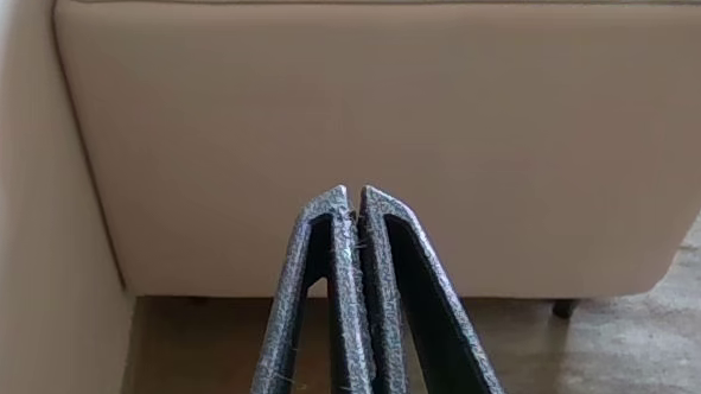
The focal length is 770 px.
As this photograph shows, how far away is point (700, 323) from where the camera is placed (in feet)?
4.635

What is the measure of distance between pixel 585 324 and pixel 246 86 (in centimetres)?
80.4

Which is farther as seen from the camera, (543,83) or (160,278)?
(160,278)

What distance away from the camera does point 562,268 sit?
3.937ft

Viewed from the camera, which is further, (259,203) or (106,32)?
(259,203)

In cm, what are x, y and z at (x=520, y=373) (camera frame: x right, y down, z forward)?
(28.1, 29.9, 131.4)

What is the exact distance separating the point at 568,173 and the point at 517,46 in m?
0.227

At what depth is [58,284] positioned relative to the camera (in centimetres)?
86.0

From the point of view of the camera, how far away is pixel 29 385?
748mm

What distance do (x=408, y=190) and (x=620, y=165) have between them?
275mm

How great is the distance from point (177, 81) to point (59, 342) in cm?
33.0

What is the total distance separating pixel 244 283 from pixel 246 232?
12.0cm

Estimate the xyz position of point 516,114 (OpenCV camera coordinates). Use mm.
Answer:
(197, -97, 969)

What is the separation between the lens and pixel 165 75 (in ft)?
2.927

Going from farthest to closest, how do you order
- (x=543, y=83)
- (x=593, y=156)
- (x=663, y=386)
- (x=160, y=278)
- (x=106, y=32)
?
(x=663, y=386), (x=160, y=278), (x=593, y=156), (x=543, y=83), (x=106, y=32)

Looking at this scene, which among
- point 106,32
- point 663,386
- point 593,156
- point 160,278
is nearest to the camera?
point 106,32

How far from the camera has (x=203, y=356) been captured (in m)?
1.302

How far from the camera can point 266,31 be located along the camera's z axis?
2.823ft

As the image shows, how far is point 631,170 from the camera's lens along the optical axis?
41.42 inches

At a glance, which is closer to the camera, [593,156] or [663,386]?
[593,156]

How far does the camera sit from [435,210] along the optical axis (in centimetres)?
108.3

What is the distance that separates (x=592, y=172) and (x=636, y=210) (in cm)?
11.3

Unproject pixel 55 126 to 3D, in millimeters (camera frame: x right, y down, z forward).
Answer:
(-333, -79, 854)
